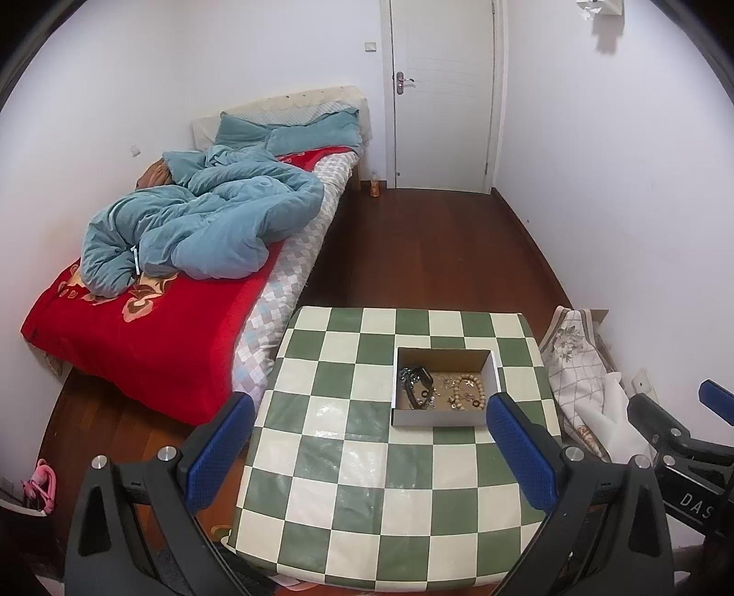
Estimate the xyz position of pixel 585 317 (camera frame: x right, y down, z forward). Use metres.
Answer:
(0.765, 0.021, 0.781)

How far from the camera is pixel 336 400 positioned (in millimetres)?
502

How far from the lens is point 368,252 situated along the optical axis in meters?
1.63

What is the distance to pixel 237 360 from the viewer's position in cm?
54.7

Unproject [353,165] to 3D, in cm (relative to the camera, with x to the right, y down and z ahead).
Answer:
(-9.7, -94.1, 163.6)

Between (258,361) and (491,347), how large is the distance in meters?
0.51

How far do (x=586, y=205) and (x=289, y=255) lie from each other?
129.4cm

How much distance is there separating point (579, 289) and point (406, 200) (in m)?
1.51

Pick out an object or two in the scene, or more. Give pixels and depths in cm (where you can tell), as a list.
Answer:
- small open cardboard box (442, 416): 42.1 cm
- black bracelet (415, 387)
- green-and-white checked table (367, 486): 38.8 cm
- wooden bead bracelet (468, 392)
- closed white door (440, 92): 164.3 cm
- bed (151, 321): 59.0 cm

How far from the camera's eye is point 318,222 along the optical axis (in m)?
1.01

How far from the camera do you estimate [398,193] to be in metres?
2.26

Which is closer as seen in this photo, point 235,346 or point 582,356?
point 235,346

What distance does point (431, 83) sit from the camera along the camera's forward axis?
1596 mm

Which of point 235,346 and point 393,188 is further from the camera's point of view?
point 393,188

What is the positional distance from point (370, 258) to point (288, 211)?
3.047ft

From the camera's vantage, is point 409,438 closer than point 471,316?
Yes

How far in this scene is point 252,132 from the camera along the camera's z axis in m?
1.85

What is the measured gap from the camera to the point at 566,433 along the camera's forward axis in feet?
2.21
